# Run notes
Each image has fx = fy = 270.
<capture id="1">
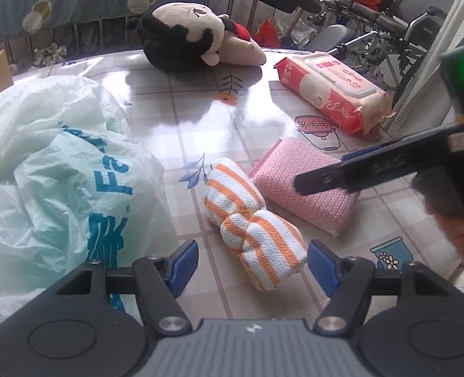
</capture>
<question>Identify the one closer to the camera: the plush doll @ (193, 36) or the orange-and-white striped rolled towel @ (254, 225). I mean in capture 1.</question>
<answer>orange-and-white striped rolled towel</answer>
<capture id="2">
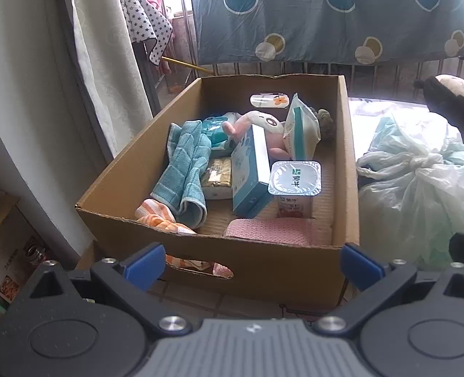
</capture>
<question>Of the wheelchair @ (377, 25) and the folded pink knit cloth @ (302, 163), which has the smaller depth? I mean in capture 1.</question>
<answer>folded pink knit cloth</answer>
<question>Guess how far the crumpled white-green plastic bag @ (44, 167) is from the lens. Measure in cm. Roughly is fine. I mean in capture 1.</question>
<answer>10</answer>
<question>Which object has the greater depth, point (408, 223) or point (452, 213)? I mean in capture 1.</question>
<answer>point (408, 223)</answer>
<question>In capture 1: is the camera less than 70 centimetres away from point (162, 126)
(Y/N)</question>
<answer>Y.</answer>
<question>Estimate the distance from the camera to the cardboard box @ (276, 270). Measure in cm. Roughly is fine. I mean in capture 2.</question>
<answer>20</answer>
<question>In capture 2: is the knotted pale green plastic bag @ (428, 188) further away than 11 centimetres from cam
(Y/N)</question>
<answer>Y.</answer>
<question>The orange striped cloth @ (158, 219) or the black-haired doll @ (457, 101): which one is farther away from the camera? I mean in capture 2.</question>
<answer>black-haired doll</answer>
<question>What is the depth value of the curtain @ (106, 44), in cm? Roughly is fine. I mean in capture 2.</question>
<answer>65</answer>
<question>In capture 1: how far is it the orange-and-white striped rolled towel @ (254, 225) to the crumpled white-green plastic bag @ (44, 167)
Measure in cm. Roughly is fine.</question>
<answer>14</answer>
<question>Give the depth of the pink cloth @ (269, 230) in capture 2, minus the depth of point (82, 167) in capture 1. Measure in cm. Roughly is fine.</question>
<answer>18</answer>
